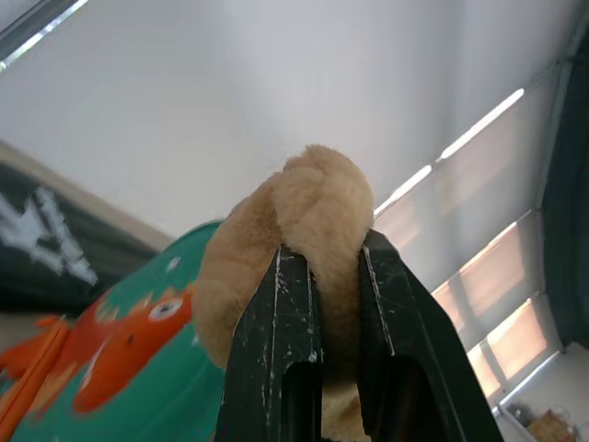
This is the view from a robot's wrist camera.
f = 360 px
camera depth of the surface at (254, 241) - 10 cm.
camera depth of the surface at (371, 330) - 6 cm.
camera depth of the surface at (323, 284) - 7 cm.
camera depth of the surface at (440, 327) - 6 cm.
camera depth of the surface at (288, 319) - 6 cm.
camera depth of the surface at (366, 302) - 7 cm.
